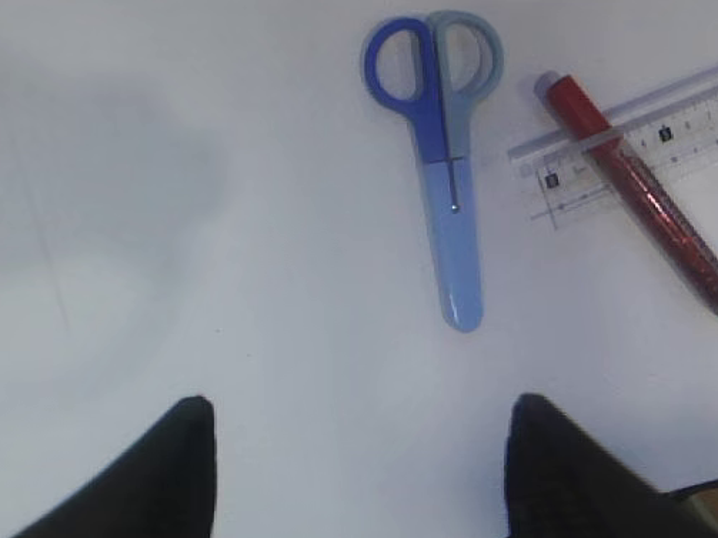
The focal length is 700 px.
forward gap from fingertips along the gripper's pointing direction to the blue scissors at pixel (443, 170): 6.3 inches
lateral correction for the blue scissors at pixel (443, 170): right
